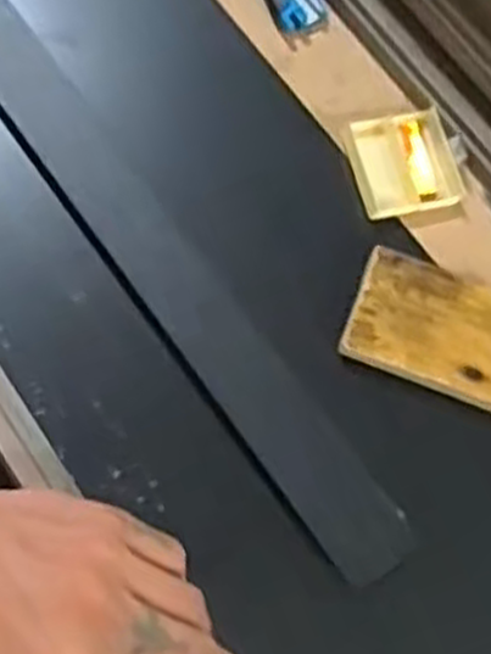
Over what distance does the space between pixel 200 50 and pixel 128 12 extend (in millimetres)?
59

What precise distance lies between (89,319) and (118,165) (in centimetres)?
11.6

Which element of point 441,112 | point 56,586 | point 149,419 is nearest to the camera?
point 56,586

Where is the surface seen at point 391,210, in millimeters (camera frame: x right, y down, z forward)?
(99, -80, 644)

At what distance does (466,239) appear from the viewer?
650 millimetres

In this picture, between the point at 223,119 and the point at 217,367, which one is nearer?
the point at 217,367

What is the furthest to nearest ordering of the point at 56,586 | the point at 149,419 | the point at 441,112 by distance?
1. the point at 441,112
2. the point at 149,419
3. the point at 56,586

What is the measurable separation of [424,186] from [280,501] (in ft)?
0.769

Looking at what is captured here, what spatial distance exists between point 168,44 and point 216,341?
0.226 meters

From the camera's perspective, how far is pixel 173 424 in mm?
600

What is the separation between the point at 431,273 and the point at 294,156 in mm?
127

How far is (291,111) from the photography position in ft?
2.191

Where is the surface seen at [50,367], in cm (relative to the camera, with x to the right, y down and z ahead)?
(-12.6, 2.6, 59.8)

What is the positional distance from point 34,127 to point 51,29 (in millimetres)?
89

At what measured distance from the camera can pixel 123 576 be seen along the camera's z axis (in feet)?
1.098

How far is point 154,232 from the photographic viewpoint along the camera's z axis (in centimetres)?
63.4

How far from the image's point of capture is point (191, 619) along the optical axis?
354mm

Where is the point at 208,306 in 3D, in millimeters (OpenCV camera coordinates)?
(-25, -14, 622)

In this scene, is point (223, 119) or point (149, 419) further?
point (223, 119)

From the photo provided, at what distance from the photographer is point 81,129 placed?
0.635m

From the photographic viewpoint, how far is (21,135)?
62.7 cm

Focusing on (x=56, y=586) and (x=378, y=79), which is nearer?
(x=56, y=586)

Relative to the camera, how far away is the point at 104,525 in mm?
349
